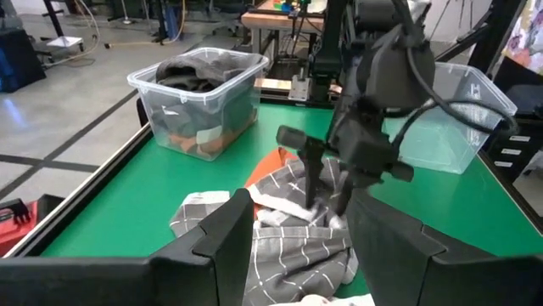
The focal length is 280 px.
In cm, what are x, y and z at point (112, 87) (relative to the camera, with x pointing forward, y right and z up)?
(298.5, -177.1, 75.0)

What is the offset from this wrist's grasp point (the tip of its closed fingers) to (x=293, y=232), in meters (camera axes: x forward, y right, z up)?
(0.200, 0.012, -0.067)

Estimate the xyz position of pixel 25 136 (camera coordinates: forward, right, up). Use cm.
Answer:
(214.5, -196.0, 15.2)

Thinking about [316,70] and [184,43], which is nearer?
[316,70]

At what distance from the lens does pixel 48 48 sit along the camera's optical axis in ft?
11.292

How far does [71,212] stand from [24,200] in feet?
5.417

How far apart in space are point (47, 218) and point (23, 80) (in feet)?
11.505

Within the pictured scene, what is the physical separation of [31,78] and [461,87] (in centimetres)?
392.8

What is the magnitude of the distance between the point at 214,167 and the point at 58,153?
6.713ft

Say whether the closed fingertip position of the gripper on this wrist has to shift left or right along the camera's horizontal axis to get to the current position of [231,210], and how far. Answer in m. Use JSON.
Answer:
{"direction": "left", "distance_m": 0.023}

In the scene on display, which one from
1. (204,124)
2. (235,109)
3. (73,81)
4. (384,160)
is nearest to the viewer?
(384,160)

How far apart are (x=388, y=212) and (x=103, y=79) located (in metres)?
3.750

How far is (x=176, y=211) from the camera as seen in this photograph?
16.50 inches

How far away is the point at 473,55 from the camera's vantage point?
63.8 cm

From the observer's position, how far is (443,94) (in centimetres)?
67.6

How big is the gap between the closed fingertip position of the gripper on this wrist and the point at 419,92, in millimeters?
219

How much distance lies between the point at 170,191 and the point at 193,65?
243mm

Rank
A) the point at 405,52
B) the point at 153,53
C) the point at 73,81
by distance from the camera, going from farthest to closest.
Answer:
the point at 153,53 > the point at 73,81 > the point at 405,52

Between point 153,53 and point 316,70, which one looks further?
point 153,53

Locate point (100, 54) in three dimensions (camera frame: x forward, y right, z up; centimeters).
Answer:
(382.9, -244.4, 141.8)

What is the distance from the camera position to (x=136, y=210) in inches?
17.43

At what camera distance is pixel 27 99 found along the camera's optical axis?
268.4 centimetres

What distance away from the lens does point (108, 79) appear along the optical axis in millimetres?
3133

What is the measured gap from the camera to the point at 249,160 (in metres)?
0.563

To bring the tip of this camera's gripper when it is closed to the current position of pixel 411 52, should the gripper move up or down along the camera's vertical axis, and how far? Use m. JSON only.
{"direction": "up", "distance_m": 0.117}

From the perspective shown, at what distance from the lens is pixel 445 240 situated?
6.4cm

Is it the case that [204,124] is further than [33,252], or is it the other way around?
[204,124]
